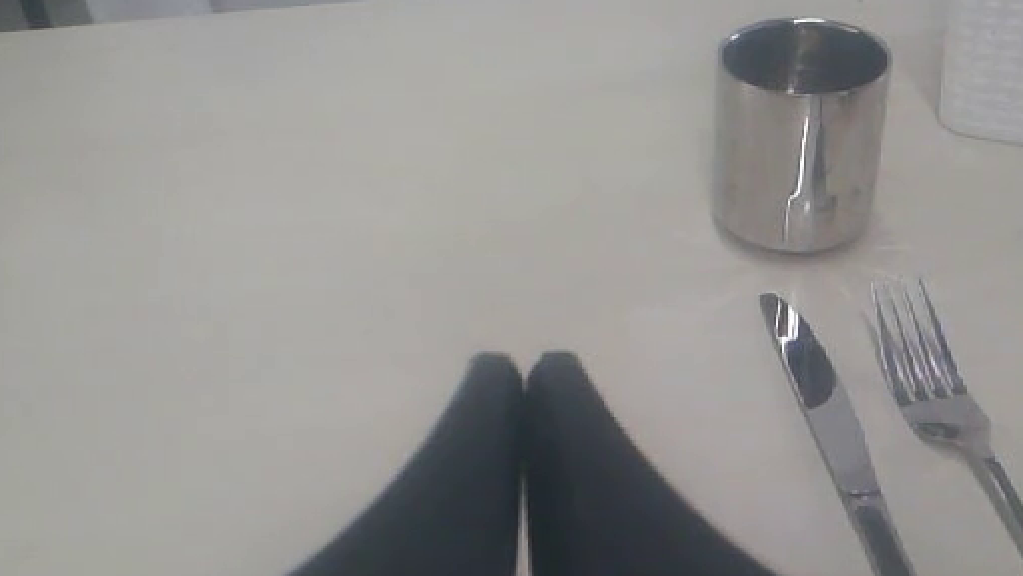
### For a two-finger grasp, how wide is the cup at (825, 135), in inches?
Just about 2.6 inches.

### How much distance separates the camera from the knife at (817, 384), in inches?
It's roughly 14.0 inches from the lens.

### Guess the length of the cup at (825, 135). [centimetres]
It's 10.4 centimetres long.

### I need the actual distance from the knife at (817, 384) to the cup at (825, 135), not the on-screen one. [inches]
Somewhere around 3.8 inches.

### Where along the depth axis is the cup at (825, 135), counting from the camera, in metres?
Approximately 0.385 metres.

